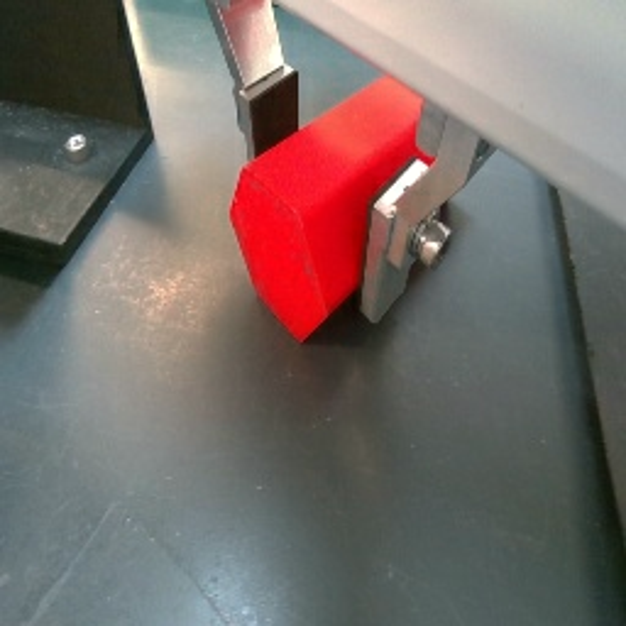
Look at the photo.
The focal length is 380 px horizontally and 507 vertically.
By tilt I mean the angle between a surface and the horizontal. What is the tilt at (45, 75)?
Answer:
89°
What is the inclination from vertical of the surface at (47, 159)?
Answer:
89°
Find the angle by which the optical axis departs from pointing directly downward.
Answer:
40°
